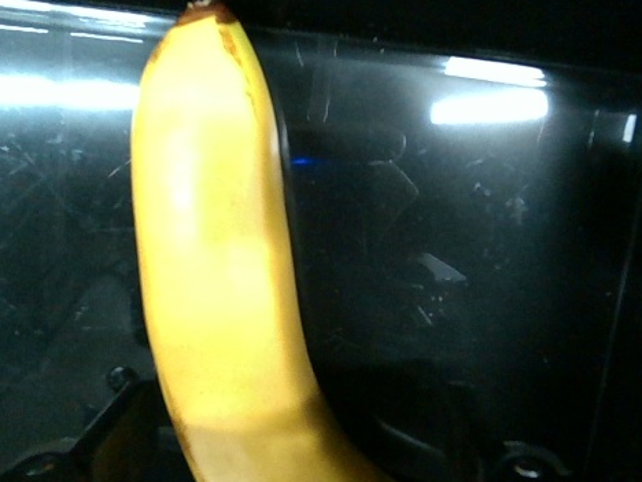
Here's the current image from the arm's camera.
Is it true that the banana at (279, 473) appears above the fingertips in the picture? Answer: No.
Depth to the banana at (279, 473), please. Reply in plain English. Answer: It's about 0.125 m away.
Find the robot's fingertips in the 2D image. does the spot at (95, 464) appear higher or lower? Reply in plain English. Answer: In the 2D image, the spot at (95, 464) appears lower than the robot's fingertips.
